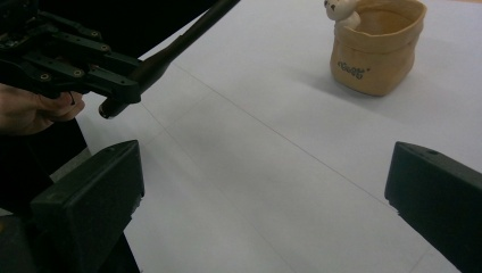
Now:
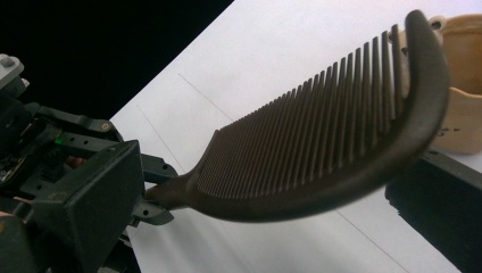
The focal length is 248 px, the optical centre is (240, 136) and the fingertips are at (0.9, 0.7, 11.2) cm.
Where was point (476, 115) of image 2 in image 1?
[377, 53]
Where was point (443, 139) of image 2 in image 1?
[361, 82]
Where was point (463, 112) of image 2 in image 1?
[369, 50]
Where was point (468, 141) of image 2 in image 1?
[377, 81]
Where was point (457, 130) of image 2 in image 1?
[369, 69]
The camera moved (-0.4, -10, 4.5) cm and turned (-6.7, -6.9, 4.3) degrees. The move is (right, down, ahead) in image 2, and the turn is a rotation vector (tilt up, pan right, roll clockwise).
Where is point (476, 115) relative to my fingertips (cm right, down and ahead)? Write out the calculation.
Same point in image 1: (377, 53)
Lens distortion: small
Without the rotation = (377, 53) rotated by (6.7, 6.9, -4.3) degrees = (419, -2)
Parallax in y = -2 − 115 = -117 px
Pixels from centre = -2 − 136 = -138 px
Depth = (focal length × move down − pixels from centre × move ahead) / parallax = (248 × (-10) − (-138) × 4.5) / (-117) = (-2480 − (-621)) / (-117) = -1859 / (-117) = 15.9 cm
Right of the camera ≈ 15.3 cm
Down from the camera ≈ -1.3 cm
Offset = (right, down, depth) − fingertips = (15.3, -1.3, 15.9) − (0.9, 0.7, 11.2) = (14.4, -2.0, 4.7) cm
Would closing now pinch that exact spot? no
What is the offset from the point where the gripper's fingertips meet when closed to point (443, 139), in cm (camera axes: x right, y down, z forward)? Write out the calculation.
Same point in image 1: (361, 82)
Lens distortion: small
Without the rotation = (361, 82) rotated by (6.7, 6.9, -4.3) degrees = (400, 34)
Parallax in y = 34 − 139 = -105 px
Pixels from centre = 34 − 136 = -102 px
Depth = (focal length × move down − pixels from centre × move ahead) / parallax = (248 × (-10) − (-102) × 4.5) / (-105) = (-2480 − (-459)) / (-105) = -2021 / (-105) = 19.2 cm
Right of the camera ≈ 15.9 cm
Down from the camera ≈ 0.3 cm
Offset = (right, down, depth) − fingertips = (15.9, 0.3, 19.2) − (0.9, 0.7, 11.2) = (15.0, -0.4, 8.0) cm
Would closing now pinch that exact spot? no
